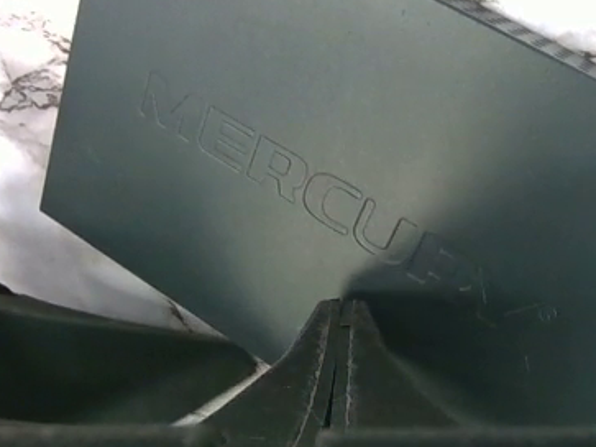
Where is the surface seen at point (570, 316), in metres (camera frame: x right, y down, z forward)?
(0.055, 0.019, 0.124)

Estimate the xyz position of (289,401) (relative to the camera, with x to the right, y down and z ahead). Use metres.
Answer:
(-0.001, 0.024, 0.089)

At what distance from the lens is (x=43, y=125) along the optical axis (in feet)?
0.712

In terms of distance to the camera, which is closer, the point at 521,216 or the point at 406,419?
the point at 406,419

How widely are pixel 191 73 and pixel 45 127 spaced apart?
0.085 m

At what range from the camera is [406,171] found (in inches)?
5.26

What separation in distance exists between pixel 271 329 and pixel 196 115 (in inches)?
2.19

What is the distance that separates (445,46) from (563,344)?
0.210ft

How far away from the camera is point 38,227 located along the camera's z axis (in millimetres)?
233

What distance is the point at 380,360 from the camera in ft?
0.338

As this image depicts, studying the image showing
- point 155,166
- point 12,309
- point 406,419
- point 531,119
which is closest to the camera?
point 406,419

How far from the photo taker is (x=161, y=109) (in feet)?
0.528

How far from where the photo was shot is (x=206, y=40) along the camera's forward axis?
14.9cm

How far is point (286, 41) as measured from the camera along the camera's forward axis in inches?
5.47

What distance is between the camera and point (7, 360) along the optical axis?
0.195 meters

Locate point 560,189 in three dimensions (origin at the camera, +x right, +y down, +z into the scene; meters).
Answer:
(0.050, -0.006, 0.118)

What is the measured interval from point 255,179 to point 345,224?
0.025m

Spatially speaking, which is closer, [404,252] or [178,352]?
[404,252]

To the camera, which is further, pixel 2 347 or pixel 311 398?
pixel 2 347

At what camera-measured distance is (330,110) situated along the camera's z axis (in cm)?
13.9

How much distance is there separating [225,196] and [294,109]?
0.098 ft

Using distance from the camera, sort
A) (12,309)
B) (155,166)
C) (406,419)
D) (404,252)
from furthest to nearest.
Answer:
1. (12,309)
2. (155,166)
3. (404,252)
4. (406,419)

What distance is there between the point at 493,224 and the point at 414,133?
0.024 m
